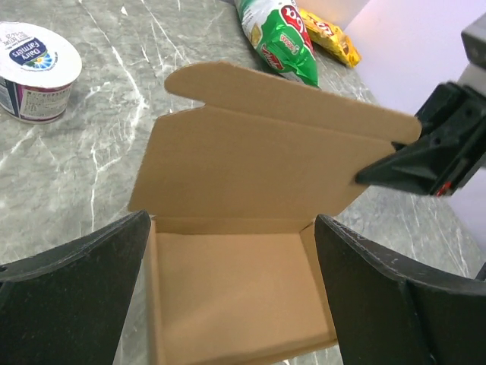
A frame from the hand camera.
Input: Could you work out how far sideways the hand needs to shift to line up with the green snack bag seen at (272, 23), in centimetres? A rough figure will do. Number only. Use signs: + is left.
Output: -5
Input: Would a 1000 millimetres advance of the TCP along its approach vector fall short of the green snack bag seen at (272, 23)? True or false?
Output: false
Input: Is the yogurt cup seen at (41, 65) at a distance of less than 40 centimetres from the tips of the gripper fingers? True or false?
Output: true
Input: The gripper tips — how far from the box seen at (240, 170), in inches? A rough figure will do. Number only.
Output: 4
